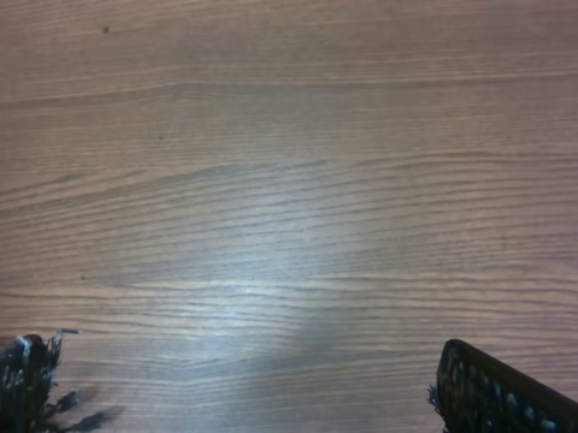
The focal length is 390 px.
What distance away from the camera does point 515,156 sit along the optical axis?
42.2cm

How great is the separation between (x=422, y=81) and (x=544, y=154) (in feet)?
0.47

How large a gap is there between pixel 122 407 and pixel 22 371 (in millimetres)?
319

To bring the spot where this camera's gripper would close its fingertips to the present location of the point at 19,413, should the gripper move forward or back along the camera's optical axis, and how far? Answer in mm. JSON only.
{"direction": "back", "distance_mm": 18}

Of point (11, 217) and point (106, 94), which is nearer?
point (11, 217)

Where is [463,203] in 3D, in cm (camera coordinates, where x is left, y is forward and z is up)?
(-17.2, 40.7, 1.3)

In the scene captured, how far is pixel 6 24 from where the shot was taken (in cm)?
43.9

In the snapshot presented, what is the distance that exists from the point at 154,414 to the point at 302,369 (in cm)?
14.1

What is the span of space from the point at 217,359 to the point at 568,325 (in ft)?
1.06

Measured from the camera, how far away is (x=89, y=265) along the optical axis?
0.37m

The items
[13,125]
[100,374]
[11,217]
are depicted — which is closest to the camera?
[100,374]

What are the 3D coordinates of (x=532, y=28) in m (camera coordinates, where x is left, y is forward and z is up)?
(-0.272, 0.463, 0.212)

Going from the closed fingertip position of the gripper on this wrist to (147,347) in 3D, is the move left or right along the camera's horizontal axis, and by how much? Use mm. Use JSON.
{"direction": "left", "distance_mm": 124}

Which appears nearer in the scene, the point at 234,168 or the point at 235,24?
the point at 234,168

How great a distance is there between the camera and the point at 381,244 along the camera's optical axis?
39.3cm

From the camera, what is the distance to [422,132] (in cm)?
42.5

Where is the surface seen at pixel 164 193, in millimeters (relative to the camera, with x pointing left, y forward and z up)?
(130, 396, 24)

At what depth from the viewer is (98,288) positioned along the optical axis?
0.37 metres

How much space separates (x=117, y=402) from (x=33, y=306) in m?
0.13

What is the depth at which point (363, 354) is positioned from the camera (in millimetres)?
367

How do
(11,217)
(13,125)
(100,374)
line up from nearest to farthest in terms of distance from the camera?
(100,374), (11,217), (13,125)

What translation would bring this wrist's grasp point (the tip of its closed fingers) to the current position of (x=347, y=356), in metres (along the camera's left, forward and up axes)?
(-0.062, 0.271, -0.094)

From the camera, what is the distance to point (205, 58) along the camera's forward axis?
1.433ft

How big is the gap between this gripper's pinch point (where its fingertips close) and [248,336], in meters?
0.28

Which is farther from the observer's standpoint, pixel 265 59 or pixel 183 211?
pixel 265 59

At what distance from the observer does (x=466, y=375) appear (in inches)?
3.49

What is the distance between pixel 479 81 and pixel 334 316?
30.1cm
